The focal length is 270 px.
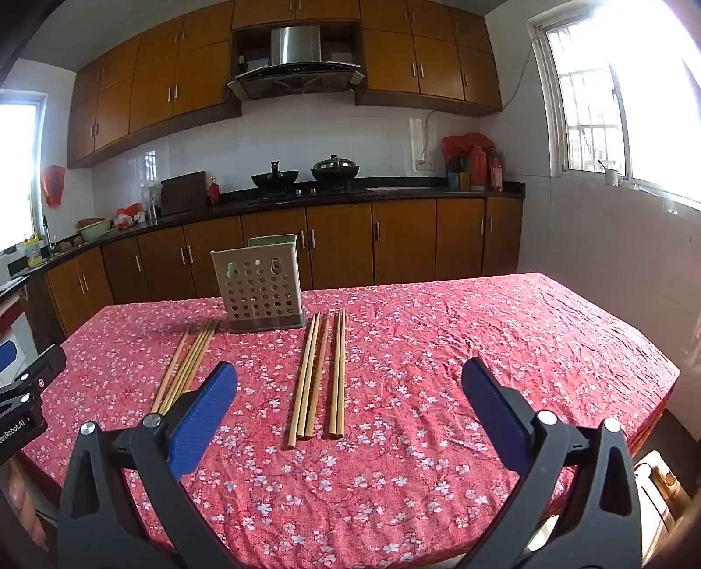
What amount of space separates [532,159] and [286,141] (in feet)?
6.018

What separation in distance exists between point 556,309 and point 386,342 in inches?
14.74

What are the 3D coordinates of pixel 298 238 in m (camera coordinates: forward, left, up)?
(1.534, 0.298, 0.267)

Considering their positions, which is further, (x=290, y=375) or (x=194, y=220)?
(x=194, y=220)

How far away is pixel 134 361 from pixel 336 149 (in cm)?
196.5

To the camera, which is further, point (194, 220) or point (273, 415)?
point (194, 220)

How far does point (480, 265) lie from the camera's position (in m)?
1.781

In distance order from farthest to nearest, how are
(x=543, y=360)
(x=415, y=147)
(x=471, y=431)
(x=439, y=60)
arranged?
(x=415, y=147), (x=439, y=60), (x=543, y=360), (x=471, y=431)

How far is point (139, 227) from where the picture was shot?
1441 mm

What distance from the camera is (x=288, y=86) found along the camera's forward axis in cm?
147.9

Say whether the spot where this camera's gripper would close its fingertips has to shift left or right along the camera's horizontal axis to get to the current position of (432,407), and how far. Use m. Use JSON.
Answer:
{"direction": "right", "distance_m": 0.089}

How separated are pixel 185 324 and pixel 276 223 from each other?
1.116 metres

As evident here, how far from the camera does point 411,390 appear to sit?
0.290 meters

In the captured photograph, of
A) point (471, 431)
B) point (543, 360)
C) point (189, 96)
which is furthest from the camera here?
point (189, 96)

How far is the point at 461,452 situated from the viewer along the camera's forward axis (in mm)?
203

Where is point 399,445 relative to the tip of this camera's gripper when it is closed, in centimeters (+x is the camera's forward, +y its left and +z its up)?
(9.3, -4.7, -11.7)

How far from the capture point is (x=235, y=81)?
1226mm

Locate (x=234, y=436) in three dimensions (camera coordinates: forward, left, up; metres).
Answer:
(0.230, 0.120, -0.158)

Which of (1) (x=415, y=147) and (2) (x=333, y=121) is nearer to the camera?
(2) (x=333, y=121)

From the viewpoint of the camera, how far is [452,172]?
1.942 metres

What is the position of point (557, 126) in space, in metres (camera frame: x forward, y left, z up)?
(1.182, -1.403, 1.068)

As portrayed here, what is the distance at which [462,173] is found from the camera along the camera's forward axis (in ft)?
6.134

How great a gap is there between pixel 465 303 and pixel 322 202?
1.170m

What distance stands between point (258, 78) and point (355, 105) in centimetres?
81.8

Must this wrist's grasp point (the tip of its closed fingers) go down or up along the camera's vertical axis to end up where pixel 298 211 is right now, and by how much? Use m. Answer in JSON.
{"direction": "up", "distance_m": 0.451}

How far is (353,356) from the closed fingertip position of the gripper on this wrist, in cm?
24.0

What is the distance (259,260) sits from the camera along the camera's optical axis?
1.289ft
